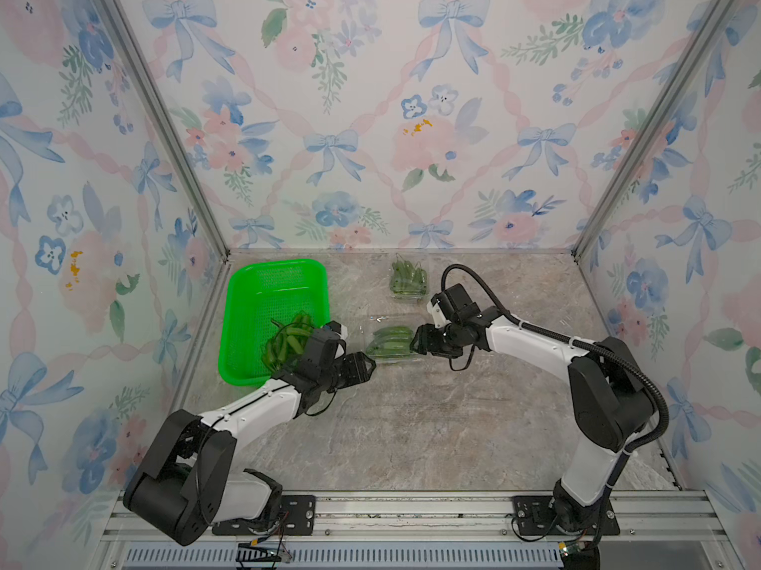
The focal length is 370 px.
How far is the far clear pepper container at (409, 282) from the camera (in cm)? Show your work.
Endpoints: (388, 278), (430, 286)
Physical size ≈ 12.8 cm
Apparent size = sqrt((430 - 388)^2 + (286 - 278)^2) = 43 px
Depth = focal length * physical size / apparent size = 370 * 12.8 / 43 = 110.1 cm
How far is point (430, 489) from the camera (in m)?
0.795
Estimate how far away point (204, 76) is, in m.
0.848
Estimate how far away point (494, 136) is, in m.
0.967
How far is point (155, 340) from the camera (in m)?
0.914
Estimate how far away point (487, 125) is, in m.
0.942
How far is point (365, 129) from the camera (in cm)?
95.5
